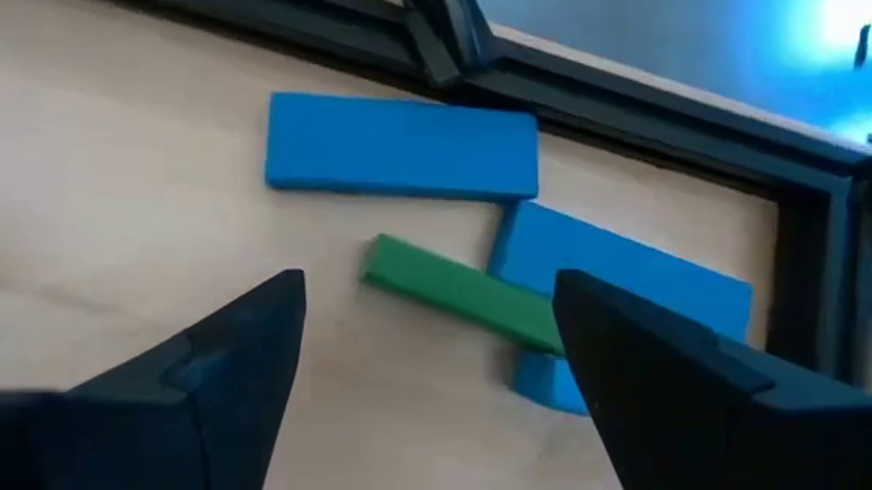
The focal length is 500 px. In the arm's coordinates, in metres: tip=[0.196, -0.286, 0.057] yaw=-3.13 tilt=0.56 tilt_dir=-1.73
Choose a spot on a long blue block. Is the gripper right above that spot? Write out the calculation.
Long blue block: at (402, 147)
Going straight down, the gripper lands at: (391, 302)
Offset right in the picture ≈ 0.002 m
Offset up in the picture ≈ 0.053 m
Picture right, in the arm's axes = (cos(yaw), sin(yaw)) = (cos(-3.13), sin(-3.13)) = (-1.000, -0.012)
Picture up, in the arm's axes = (-sin(yaw), cos(yaw)) = (0.012, -1.000)
Move = offset right * picture right + offset up * picture up = 0.002 * (-1.000, -0.012) + 0.053 * (0.012, -1.000) = (-0.001, -0.053) m
New position = tip + move = (0.196, -0.286) + (-0.001, -0.053) = (0.195, -0.339) m
Length of the move = sqrt((-0.001)^2 + (-0.053)^2) = 0.053 m
Lined up (within 0.02 m)? 0.053 >= 0.02, so no
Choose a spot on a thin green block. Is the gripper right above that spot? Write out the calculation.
Thin green block: at (458, 292)
Going straight down, the gripper lands at: (391, 302)
Offset right in the picture ≈ 0.021 m
Offset up in the picture ≈ 0.004 m
Picture right, in the arm's axes = (cos(yaw), sin(yaw)) = (cos(-3.13), sin(-3.13)) = (-1.000, -0.012)
Picture up, in the arm's axes = (-sin(yaw), cos(yaw)) = (0.012, -1.000)
Move = offset right * picture right + offset up * picture up = 0.021 * (-1.000, -0.012) + 0.004 * (0.012, -1.000) = (-0.021, -0.004) m
New position = tip + move = (0.196, -0.286) + (-0.021, -0.004) = (0.175, -0.290) m
Length of the move = sqrt((-0.021)^2 + (-0.004)^2) = 0.021 m
Lined up (within 0.02 m)? 0.021 >= 0.02, so no
